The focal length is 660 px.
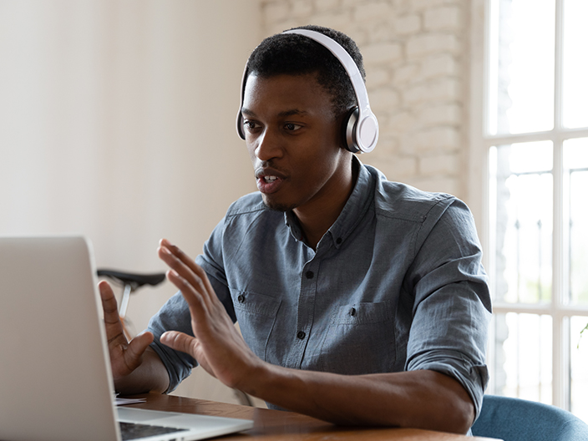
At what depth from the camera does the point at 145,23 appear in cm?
269

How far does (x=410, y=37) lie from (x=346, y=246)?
1715mm

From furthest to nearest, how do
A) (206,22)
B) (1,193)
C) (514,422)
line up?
(206,22) → (1,193) → (514,422)

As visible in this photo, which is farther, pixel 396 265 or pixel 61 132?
pixel 61 132

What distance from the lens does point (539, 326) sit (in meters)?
2.47

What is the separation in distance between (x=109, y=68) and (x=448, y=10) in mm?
1348

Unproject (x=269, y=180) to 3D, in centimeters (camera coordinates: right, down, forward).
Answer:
(-4, -7, 119)

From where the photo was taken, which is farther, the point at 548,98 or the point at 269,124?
the point at 548,98

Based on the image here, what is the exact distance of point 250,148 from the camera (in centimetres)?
124

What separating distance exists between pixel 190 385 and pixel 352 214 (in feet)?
5.96

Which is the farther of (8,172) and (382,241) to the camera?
(8,172)

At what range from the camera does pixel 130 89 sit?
8.61ft

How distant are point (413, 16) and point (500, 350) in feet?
4.56

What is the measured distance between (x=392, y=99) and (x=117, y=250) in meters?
1.26

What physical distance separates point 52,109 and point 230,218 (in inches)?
48.3

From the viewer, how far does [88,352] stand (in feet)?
2.04

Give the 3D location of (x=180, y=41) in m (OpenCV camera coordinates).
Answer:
(-0.49, -0.77, 2.84)

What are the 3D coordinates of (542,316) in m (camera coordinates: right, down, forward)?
(0.94, 0.36, 2.46)

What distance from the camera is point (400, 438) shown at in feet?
2.39

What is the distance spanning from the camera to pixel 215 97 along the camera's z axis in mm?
3000

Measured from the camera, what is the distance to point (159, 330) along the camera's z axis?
1.27 metres

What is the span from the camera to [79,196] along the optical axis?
242cm

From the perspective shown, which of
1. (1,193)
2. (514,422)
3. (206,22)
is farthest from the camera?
(206,22)
